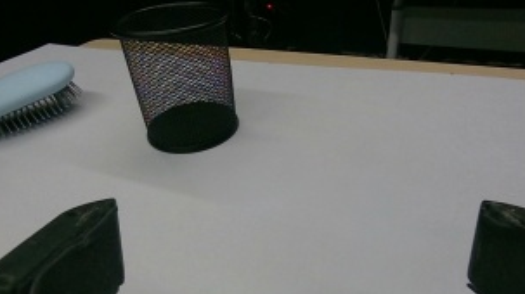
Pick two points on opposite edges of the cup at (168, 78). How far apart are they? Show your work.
Actual size ≈ 7.7 cm
Opposite edges: (133, 83), (231, 72)
Size in pixels = √((231 - 133)² + (83 - 72)²) = 99 px
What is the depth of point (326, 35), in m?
1.787
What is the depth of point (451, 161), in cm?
27.3
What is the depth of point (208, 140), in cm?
31.3
